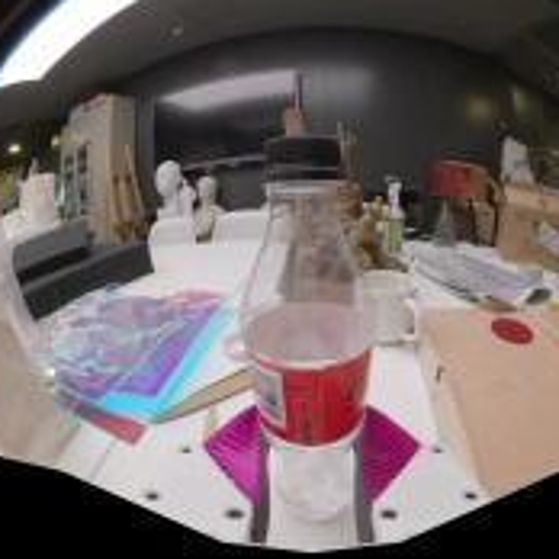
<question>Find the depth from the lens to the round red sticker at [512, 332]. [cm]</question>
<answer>roughly 34.7 centimeters</answer>
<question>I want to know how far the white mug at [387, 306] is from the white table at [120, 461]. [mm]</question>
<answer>roughly 372 millimeters</answer>
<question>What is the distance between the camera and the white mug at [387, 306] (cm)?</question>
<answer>roughly 34.6 centimeters</answer>
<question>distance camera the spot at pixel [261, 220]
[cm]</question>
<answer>roughly 182.3 centimeters</answer>
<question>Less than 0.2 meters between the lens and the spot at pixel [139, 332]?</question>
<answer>no</answer>
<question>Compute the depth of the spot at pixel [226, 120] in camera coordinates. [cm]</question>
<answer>roughly 220.6 centimeters</answer>
